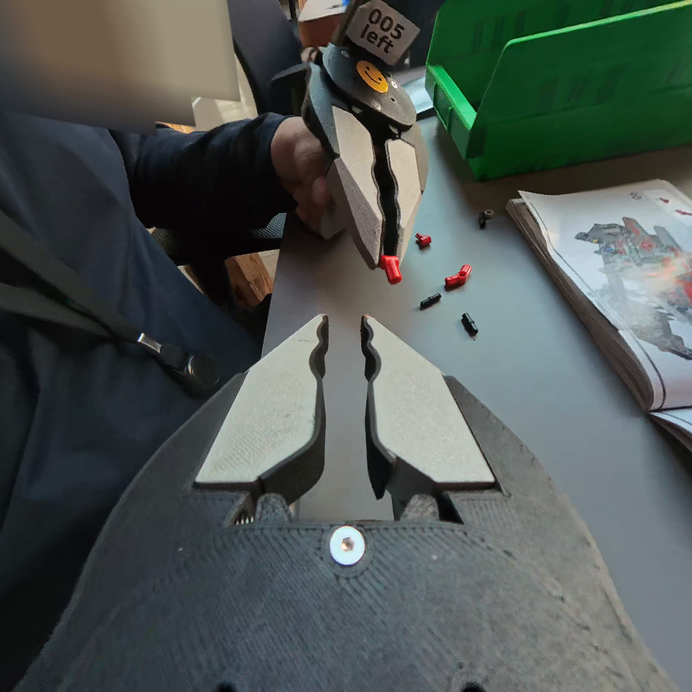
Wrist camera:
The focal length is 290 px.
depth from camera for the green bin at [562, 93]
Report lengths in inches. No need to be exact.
9 in

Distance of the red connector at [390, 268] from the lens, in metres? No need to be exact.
0.16 m

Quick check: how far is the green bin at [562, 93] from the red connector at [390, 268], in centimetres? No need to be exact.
23 cm

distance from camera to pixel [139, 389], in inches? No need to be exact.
7 in

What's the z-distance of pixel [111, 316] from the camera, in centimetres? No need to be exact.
16 cm

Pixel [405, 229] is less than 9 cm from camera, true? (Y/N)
N

